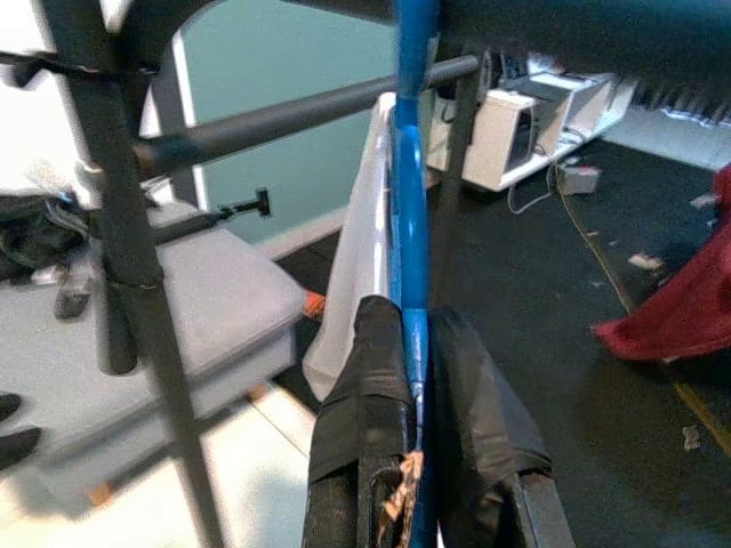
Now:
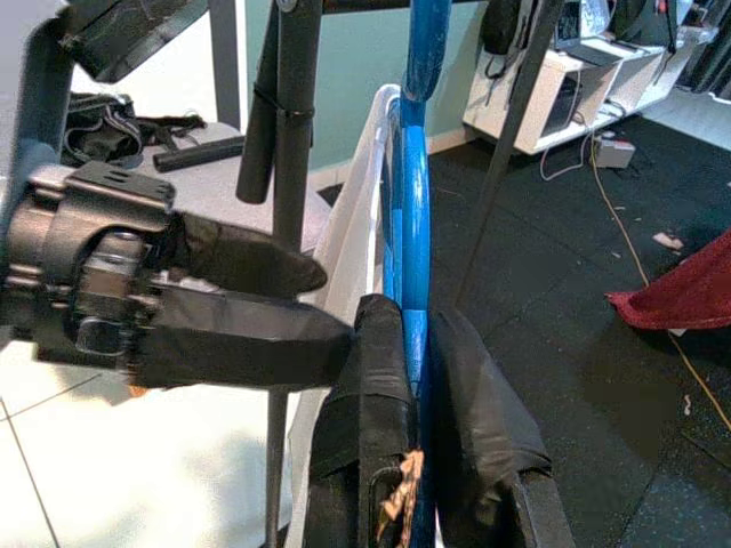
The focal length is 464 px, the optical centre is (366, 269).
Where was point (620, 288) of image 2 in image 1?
[603, 318]
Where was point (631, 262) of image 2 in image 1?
[610, 289]
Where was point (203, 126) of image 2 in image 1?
[157, 206]
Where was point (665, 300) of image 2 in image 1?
[647, 329]
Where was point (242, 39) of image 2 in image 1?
[189, 117]
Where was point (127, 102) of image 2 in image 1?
[73, 199]
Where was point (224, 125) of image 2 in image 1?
[180, 202]
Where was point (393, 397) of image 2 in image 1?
on the gripper
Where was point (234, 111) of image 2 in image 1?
[190, 187]
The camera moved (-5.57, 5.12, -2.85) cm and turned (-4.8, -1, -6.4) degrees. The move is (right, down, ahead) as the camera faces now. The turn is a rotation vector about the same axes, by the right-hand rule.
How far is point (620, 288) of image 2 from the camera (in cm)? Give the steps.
Same point in image 1: (603, 318)
Lens distortion: small
With the camera's turn undone = (603, 318) rotated by (4.8, 1, 6.4) degrees = (607, 306)
Shift in y = 306 − 288 = 18 px
Pixels from centre = 306 − 269 = 37 px
Depth = (focal length × move down − pixels from centre × move ahead) / shift = (464 × 5.12 − 37 × (-2.85)) / 18 = (2375.68 − (-105.45)) / 18 = 2481.13 / 18 = 137.8 cm
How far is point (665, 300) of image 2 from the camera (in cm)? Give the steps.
Same point in image 1: (647, 329)
Lens distortion: small
With the camera's turn undone = (647, 329) rotated by (4.8, 1, 6.4) degrees = (649, 322)
Shift in y = 322 − 300 = 22 px
Pixels from centre = 322 − 269 = 53 px
Depth = (focal length × move down − pixels from centre × move ahead) / shift = (464 × 5.12 − 53 × (-2.85)) / 22 = (2375.68 − (-151.05)) / 22 = 2526.73 / 22 = 114.9 cm
